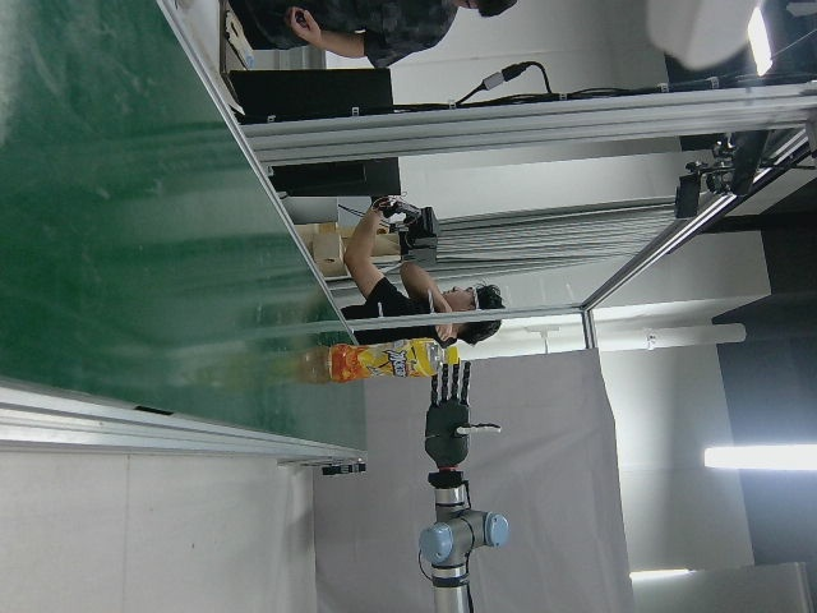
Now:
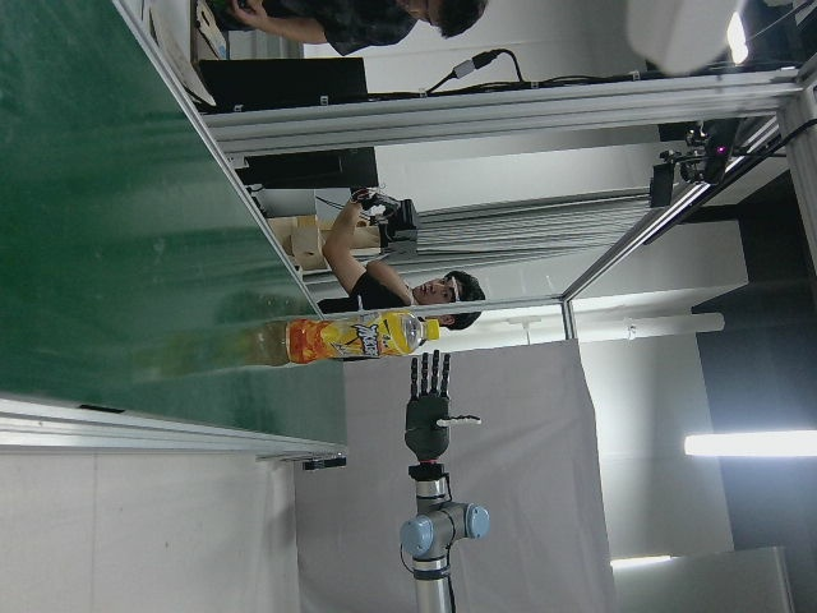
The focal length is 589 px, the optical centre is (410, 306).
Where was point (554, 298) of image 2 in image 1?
[574, 307]
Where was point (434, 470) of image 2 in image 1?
[454, 478]
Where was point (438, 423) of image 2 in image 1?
[458, 430]
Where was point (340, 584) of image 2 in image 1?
[357, 589]
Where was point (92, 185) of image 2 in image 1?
[146, 196]
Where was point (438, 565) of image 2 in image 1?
[457, 572]
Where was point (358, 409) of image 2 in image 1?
[377, 415]
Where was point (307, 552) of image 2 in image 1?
[324, 557]
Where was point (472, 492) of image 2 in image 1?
[492, 500]
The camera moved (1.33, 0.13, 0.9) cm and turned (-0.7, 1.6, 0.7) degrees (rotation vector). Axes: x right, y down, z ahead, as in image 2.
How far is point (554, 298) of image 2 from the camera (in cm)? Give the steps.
Match in image 1: (574, 307)
Lens distortion: small
Without the rotation = (574, 307) rotated by (0.7, -1.6, -0.7) degrees = (556, 298)
Disparity in x = 556 - 554 = 2 px, too small to triangulate
Estimated depth ≈ 193.6 cm
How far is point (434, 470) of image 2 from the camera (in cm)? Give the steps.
Match in image 1: (454, 478)
Lens distortion: small
Without the rotation = (454, 478) rotated by (0.7, -1.6, -0.7) degrees = (439, 469)
Disparity in x = 439 - 434 = 5 px, too small to triangulate
Estimated depth ≈ 144.1 cm
